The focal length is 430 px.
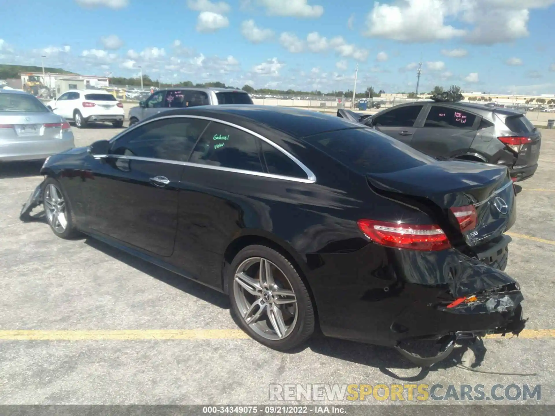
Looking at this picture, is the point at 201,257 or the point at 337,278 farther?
the point at 201,257

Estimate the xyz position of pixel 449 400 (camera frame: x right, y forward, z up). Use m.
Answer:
(1.04, 2.60, -1.16)

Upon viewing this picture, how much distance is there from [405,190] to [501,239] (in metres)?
1.03

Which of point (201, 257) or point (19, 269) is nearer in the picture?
point (201, 257)

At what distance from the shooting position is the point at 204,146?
3527mm

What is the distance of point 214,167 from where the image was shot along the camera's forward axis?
3.36 m

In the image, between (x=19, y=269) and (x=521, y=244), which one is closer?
(x=19, y=269)

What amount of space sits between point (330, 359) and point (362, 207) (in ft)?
3.76

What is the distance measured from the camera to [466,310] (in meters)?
2.47

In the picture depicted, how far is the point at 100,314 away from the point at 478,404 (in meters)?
2.80

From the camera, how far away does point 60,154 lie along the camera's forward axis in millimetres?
4992

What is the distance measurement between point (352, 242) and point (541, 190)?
25.5 feet

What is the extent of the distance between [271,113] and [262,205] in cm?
103

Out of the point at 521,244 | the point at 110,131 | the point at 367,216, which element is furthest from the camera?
the point at 110,131

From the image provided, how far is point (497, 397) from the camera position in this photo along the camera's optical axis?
2.64 m

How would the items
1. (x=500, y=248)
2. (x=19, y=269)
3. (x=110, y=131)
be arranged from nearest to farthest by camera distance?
(x=500, y=248), (x=19, y=269), (x=110, y=131)

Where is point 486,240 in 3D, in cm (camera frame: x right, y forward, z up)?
(139, 287, -21)

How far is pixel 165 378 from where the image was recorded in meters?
2.74

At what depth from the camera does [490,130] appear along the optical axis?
704 cm

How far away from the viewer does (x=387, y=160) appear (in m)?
3.17

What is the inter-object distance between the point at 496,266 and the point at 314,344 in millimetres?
1395

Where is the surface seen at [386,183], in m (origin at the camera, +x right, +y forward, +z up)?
(0.67, 2.63, 0.15)

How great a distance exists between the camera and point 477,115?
7.23m
